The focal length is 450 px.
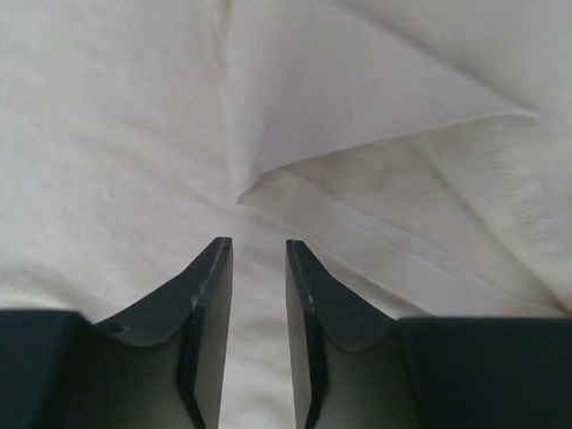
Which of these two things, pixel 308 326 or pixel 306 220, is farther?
pixel 306 220

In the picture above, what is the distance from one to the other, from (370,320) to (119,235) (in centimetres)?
14.1

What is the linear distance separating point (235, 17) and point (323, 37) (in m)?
0.034

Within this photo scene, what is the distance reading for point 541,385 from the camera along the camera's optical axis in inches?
1.31

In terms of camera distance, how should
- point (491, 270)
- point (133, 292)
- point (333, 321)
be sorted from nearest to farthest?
point (333, 321)
point (491, 270)
point (133, 292)

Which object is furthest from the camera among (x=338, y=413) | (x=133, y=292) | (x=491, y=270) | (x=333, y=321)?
(x=133, y=292)

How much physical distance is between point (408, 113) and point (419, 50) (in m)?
0.022

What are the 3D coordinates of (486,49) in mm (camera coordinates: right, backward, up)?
(70, -158, 58)

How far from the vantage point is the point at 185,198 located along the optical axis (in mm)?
185

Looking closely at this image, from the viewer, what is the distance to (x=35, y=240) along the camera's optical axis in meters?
0.198

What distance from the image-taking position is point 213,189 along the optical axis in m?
0.183

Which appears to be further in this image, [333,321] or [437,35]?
[437,35]

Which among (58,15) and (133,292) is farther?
(133,292)

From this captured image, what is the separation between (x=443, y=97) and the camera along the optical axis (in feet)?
0.538

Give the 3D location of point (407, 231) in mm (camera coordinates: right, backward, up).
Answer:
(47, -178, -6)

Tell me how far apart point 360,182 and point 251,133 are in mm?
46

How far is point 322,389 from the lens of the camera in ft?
0.243

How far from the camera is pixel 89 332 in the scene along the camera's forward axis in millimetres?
40

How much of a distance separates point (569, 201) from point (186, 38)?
155mm

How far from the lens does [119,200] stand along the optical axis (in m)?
0.189

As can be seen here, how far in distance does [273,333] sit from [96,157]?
106mm

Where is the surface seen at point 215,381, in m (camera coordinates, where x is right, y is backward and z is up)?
(-0.018, -0.118, -0.043)

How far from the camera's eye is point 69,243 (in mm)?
197
